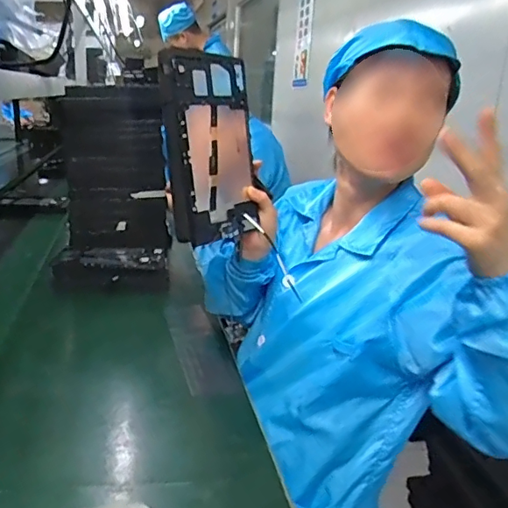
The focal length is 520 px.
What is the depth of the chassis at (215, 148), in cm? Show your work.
Edges: (195, 50), (215, 241)
Actual size ≈ 26.1 cm
Apparent size = √((215 − 195)² + (241 − 50)²) = 192 px
Depth = focal length × actual size ÷ apparent size = 520 × 26.1 ÷ 192 = 70.7 cm
